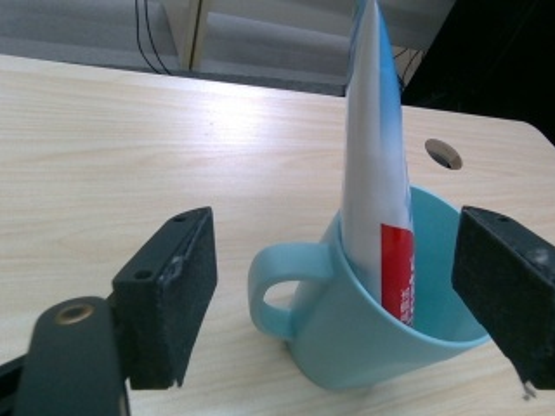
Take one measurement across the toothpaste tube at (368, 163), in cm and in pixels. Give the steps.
Actual size ≈ 2.0 cm
Endpoints: (345, 165), (404, 161)
Size in pixels = √((404 - 345)² + (165 - 161)²) = 59 px
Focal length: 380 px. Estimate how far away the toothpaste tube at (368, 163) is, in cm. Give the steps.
Depth = focal length × actual size / size in pixels = 380 × 2.0 / 59 = 12.9 cm
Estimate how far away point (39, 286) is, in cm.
19.8
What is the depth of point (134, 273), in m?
0.069
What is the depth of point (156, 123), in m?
0.305
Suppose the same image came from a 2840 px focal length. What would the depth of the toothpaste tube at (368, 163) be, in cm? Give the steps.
Depth = focal length × actual size / size in pixels = 2840 × 2.0 / 59 = 96.3 cm
